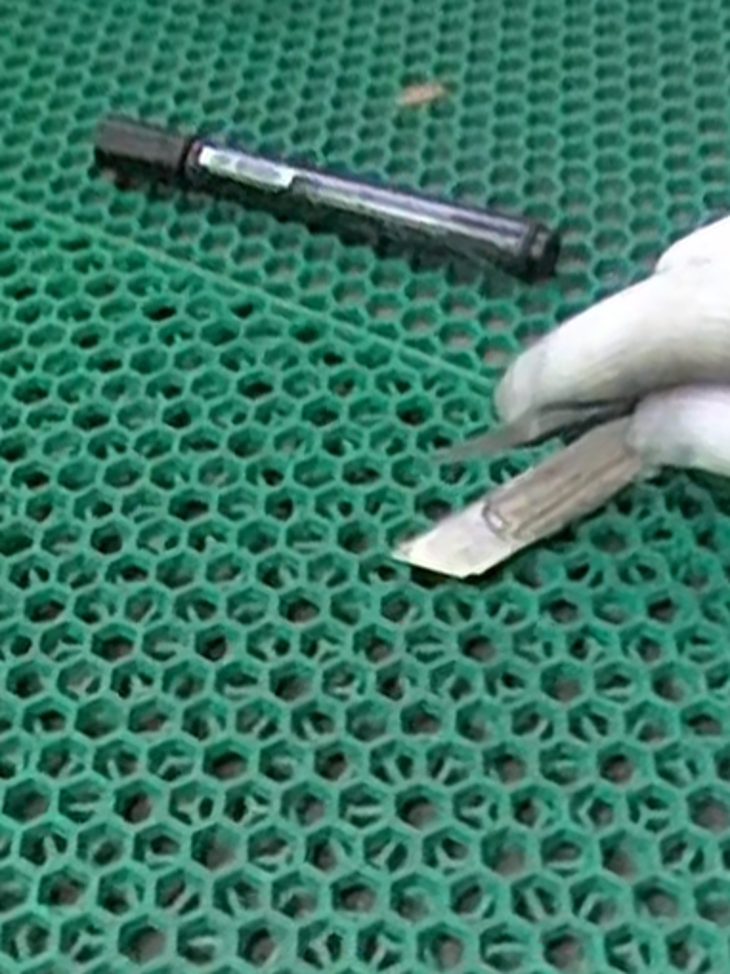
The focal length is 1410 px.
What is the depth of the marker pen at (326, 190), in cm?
40.0
